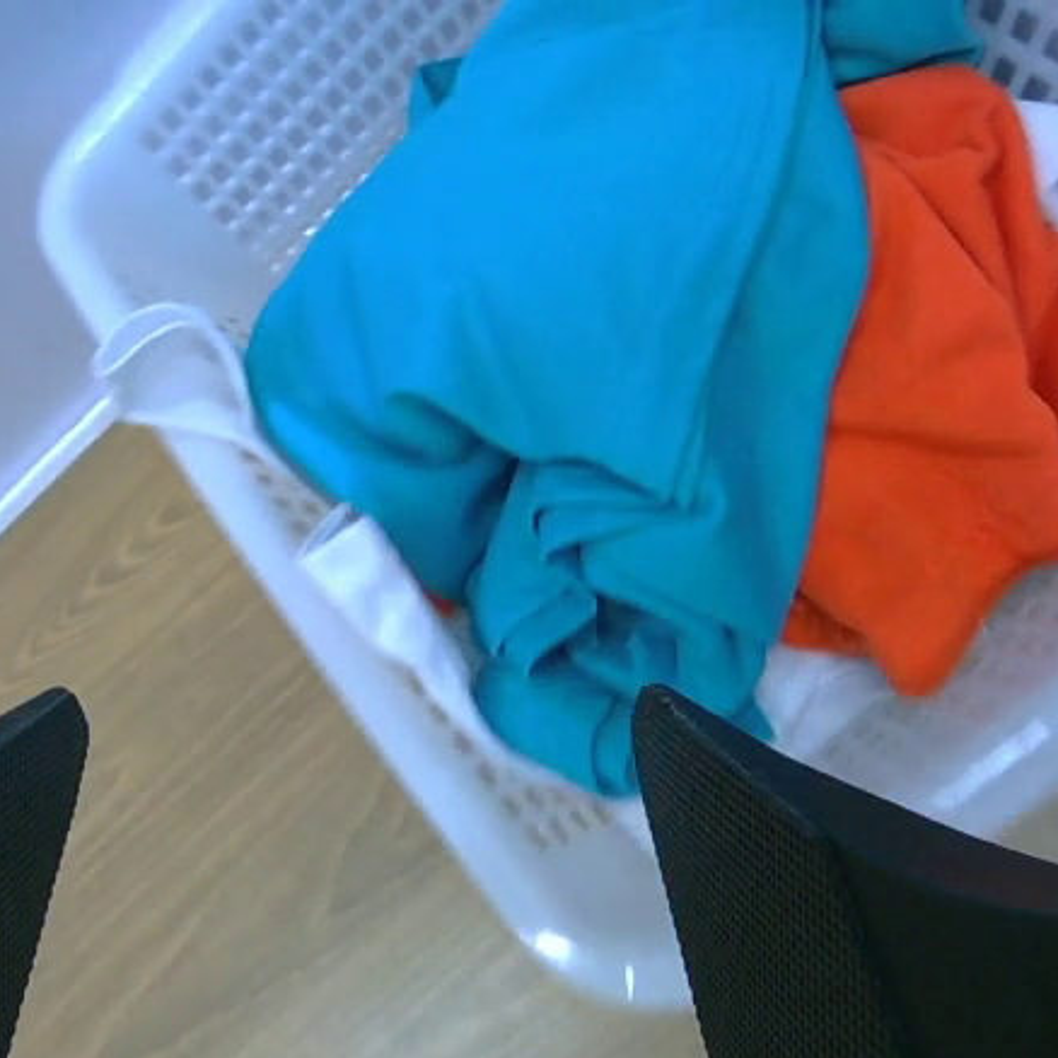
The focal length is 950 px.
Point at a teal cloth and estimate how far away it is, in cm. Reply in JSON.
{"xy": [554, 349], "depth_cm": 23.7}
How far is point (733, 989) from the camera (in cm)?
10.6
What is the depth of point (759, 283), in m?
0.243
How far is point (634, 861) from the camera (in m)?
0.245
